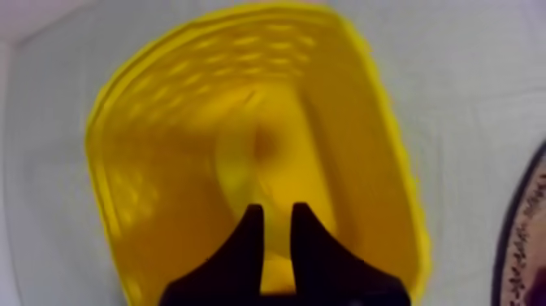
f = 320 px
| farther from camera (the spot at pixel <512, 32> vs the yellow basket at <141, 203>) | the spot at pixel <512, 32> |
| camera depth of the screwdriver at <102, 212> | can't see any screwdriver |
